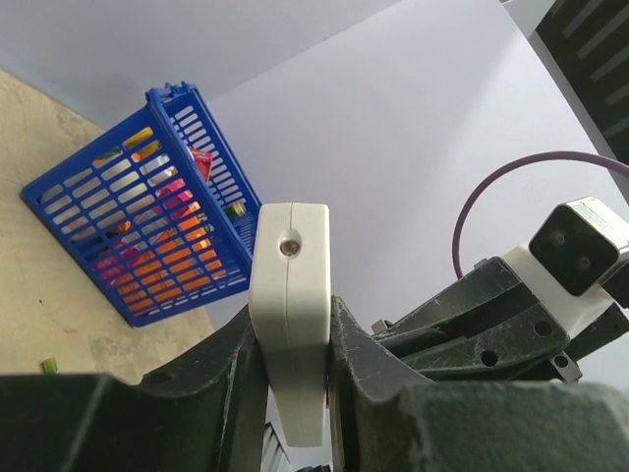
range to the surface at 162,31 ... 65.5 cm
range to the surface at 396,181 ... 86.3 cm
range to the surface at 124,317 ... 52.8 cm
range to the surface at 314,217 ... 10.3 cm
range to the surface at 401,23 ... 89.3 cm
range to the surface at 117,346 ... 48.7 cm
